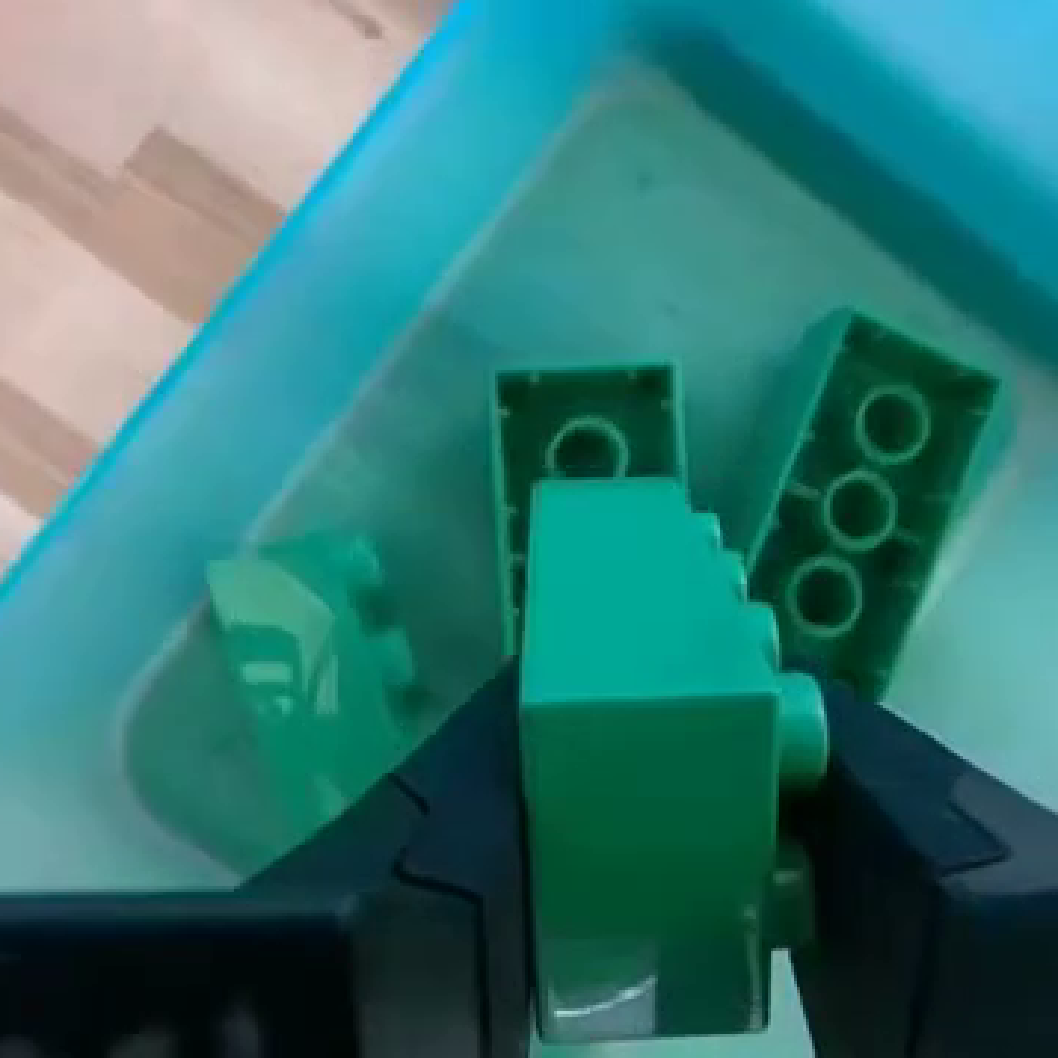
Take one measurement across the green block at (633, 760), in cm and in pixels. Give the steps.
Real size ≈ 2.5 cm
Edge pixels: (523, 760), (825, 760)
Size in the image = 825 − 523 = 302 px
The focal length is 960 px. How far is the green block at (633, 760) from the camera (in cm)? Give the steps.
Depth = focal length × real size ÷ size in the image = 960 × 2.5 ÷ 302 = 7.9 cm
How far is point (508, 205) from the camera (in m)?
0.18
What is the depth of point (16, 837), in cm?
17.0
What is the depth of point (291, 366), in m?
0.15
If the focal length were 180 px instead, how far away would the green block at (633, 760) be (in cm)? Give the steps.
Depth = focal length × real size ÷ size in the image = 180 × 2.5 ÷ 302 = 1.5 cm
